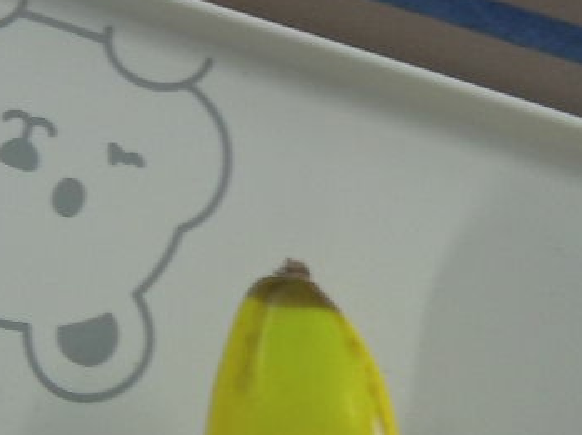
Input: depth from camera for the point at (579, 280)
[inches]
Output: Roughly 7.9 inches.
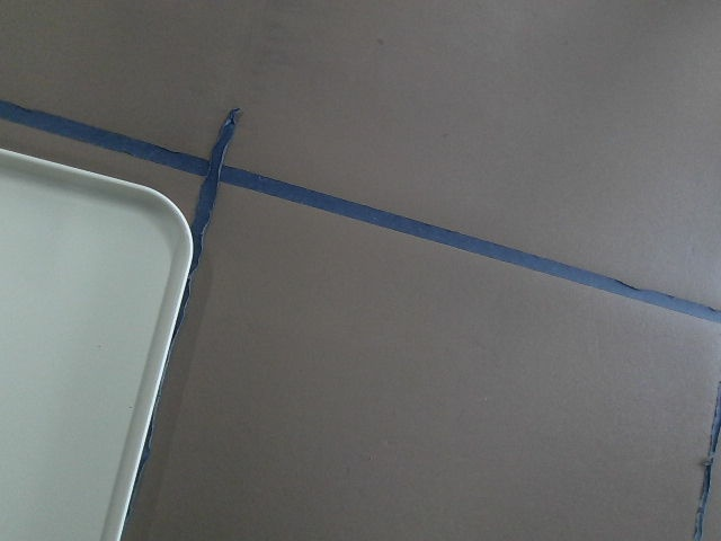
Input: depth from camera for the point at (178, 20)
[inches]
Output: Roughly 11.9 inches.
